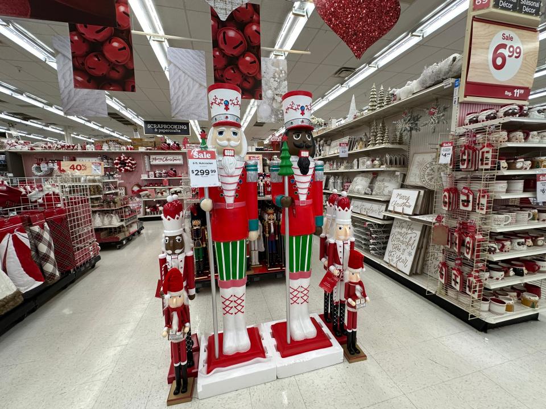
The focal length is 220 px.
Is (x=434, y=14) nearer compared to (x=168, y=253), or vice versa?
(x=168, y=253)

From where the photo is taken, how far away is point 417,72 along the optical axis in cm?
591

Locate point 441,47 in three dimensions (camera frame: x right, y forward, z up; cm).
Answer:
(356, 472, 332)

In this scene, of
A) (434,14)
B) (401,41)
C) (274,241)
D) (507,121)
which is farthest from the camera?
(401,41)

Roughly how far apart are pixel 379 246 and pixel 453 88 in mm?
2269

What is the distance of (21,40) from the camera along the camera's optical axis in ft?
14.3

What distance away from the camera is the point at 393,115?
346cm

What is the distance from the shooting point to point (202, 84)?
301 cm

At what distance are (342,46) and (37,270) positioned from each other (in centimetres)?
610

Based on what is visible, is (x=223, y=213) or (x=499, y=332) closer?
(x=223, y=213)

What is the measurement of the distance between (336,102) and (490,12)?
269 inches

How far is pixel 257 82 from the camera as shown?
2879mm

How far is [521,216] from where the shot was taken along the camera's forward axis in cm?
209

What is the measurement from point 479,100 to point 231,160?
95.2 inches

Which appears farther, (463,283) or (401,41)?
(401,41)

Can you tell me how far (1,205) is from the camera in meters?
2.64

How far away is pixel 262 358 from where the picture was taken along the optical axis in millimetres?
1676

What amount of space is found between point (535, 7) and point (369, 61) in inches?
146

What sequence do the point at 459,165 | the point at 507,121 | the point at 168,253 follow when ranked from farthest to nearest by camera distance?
the point at 459,165 → the point at 507,121 → the point at 168,253

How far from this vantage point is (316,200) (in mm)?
1870

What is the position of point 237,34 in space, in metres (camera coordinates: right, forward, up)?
(-0.42, 2.66, 2.02)

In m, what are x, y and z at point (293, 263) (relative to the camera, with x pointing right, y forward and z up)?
(0.16, 1.82, -0.48)

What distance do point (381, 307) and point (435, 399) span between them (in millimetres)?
1070
